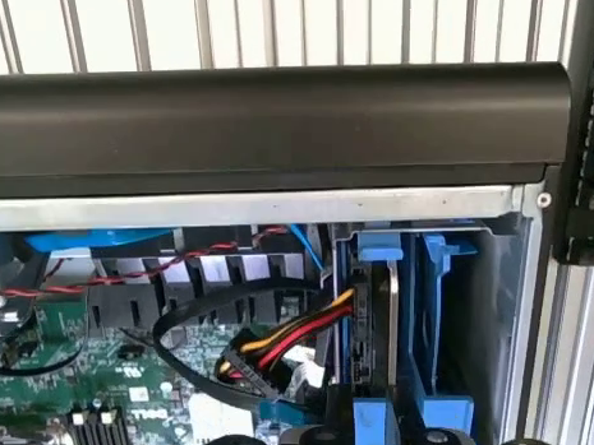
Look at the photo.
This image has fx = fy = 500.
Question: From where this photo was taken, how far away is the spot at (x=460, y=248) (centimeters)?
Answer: 21.6 centimeters.

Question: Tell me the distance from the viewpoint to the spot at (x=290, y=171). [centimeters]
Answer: 16.3 centimeters.

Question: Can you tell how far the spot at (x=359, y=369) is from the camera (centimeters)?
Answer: 20.2 centimeters.

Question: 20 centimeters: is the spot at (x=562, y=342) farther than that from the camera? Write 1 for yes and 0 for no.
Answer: 1

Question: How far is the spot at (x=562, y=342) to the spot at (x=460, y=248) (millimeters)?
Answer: 216 millimeters.

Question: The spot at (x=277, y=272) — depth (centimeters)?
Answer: 25.1 centimeters.

